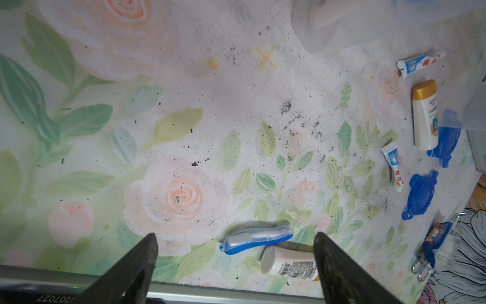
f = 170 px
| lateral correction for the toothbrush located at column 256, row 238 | right |
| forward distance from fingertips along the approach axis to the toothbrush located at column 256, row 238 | 8.6 cm |
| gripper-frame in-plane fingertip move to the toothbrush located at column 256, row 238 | right 2.4 cm, down 11.1 cm |
